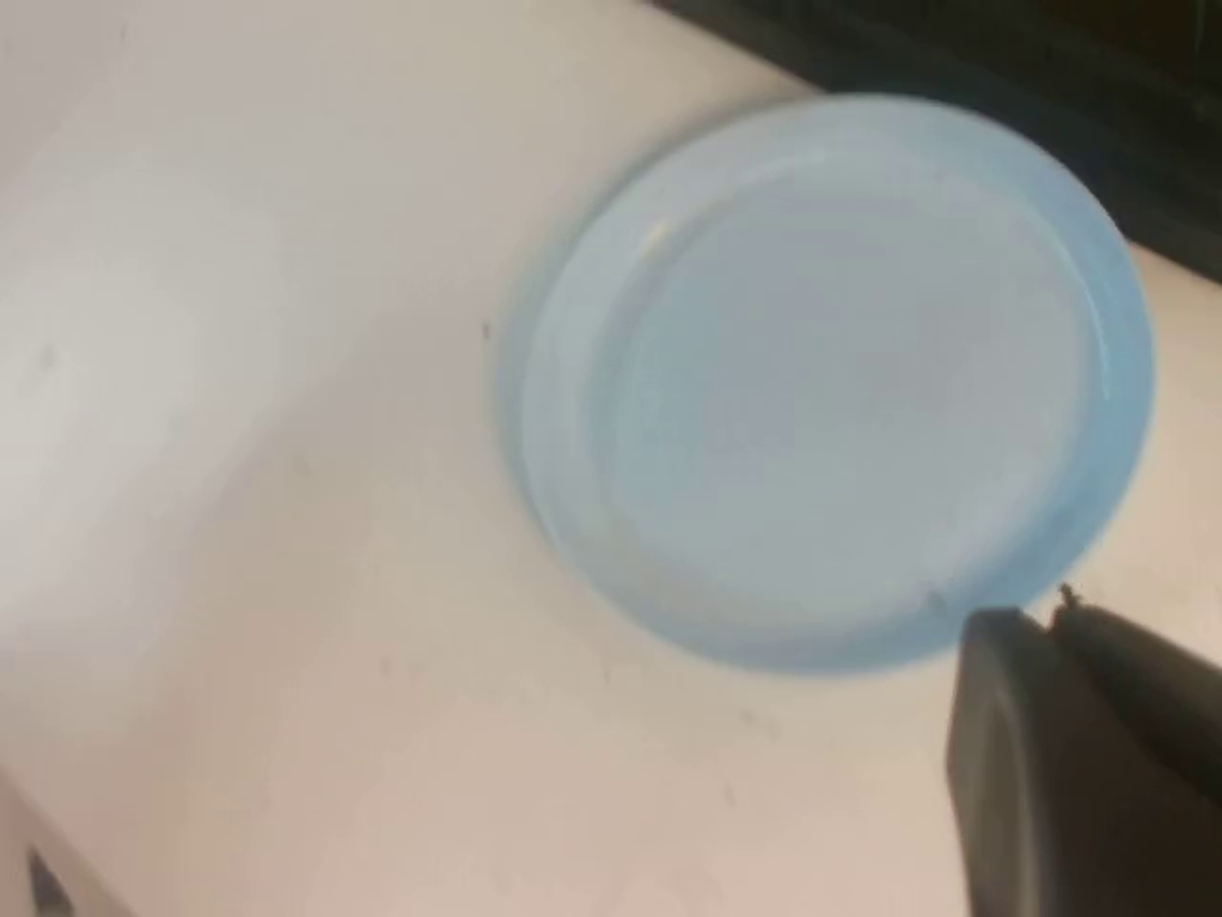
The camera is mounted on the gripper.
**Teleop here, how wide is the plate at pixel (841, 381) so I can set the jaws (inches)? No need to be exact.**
roughly 7 inches

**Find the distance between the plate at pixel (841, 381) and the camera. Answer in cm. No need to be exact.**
roughly 37 centimeters

